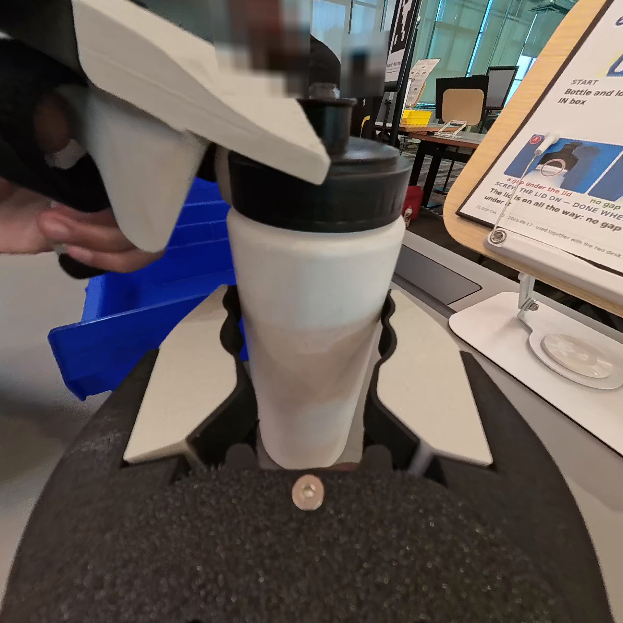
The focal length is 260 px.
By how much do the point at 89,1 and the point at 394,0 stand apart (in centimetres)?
694.0

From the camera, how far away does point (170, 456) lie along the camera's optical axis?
0.193ft

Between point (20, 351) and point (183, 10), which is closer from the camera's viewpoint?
point (20, 351)

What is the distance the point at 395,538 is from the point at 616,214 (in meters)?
0.27

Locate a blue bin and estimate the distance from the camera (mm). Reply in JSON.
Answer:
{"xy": [141, 323], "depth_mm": 184}

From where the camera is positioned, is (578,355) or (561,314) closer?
(578,355)

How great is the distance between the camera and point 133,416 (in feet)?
0.22

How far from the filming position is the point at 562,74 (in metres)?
0.22

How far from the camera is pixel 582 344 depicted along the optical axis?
30.3 cm

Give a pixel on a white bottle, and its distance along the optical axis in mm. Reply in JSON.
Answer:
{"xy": [313, 286], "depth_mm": 90}

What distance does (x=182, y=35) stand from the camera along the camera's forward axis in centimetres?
5.6

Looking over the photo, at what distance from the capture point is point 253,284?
9.7cm

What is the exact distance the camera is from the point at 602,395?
25.8cm

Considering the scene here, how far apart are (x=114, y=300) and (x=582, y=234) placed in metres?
0.44

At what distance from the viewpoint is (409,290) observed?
0.39 meters

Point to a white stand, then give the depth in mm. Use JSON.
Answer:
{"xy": [480, 337], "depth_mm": 315}

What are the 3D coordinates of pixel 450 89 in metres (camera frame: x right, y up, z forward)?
(1.097, 1.760, 2.068)

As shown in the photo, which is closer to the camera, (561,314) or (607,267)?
(607,267)

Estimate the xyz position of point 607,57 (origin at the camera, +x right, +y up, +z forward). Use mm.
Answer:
(228, 195, 201)

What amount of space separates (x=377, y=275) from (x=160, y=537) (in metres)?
0.09
